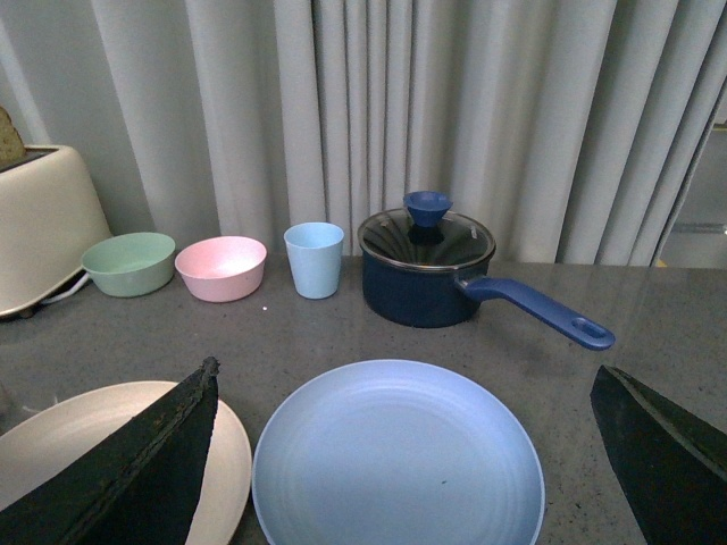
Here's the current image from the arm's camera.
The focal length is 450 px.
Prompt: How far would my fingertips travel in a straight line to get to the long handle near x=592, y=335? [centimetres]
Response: 32.8 cm

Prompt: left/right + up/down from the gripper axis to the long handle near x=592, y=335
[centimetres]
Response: right: 18.1 cm, down: 15.8 cm

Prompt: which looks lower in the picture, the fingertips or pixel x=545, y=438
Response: pixel x=545, y=438

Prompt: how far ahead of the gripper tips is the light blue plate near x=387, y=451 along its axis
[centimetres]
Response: 18.4 cm

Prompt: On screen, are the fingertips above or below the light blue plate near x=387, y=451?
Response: above

